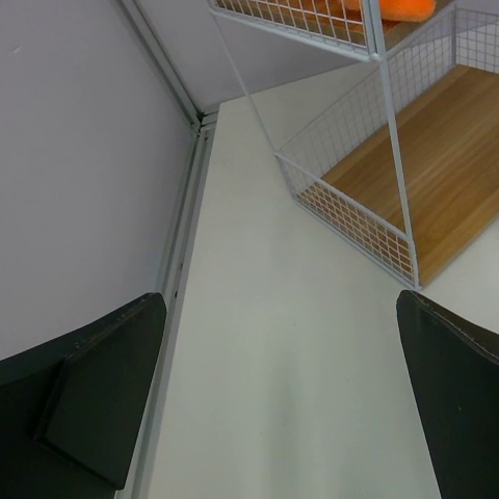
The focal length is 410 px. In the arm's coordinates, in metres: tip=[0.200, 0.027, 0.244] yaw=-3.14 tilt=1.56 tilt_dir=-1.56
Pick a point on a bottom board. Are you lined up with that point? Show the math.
Bottom board: at (484, 132)
Spot straight below the gripper: (377, 450)
Offset right in the picture ≈ 0.169 m
Offset up in the picture ≈ 0.312 m
Picture right, in the arm's axes = (cos(yaw), sin(yaw)) = (cos(-3.14), sin(-3.14)) = (-1.000, -0.002)
Picture up, in the arm's axes = (-sin(yaw), cos(yaw)) = (0.002, -1.000)
Move = offset right * picture right + offset up * picture up = 0.169 * (-1.000, -0.002) + 0.312 * (0.002, -1.000) = (-0.168, -0.312) m
Goal = tip + move = (0.200, 0.027) + (-0.168, -0.312) = (0.032, -0.285) m
Distance to move = sqrt((-0.168)^2 + (-0.312)^2) = 0.354 m
Lined up (within 0.02 m)? 0.354 >= 0.02, so no
